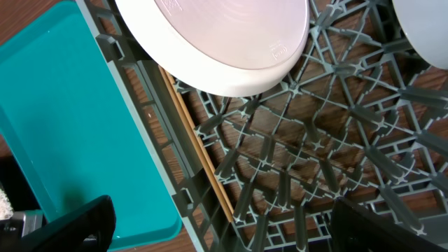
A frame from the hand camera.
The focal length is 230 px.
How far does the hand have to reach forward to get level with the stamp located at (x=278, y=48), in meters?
Approximately 0.129 meters
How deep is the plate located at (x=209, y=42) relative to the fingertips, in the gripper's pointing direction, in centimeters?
Approximately 10.0 centimeters
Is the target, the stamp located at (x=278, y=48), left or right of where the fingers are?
Right
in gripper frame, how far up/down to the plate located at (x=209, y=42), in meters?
Up 0.058 meters
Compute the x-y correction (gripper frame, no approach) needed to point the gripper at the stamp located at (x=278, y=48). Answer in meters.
Right 0.046 meters and up 0.050 meters
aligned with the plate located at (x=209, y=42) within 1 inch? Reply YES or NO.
NO
